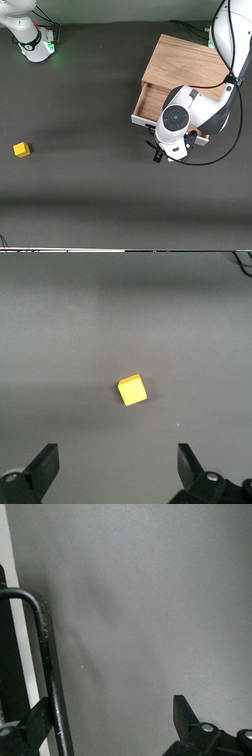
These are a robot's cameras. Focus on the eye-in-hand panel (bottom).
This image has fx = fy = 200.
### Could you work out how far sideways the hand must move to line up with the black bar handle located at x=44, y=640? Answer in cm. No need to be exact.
left 4 centimetres

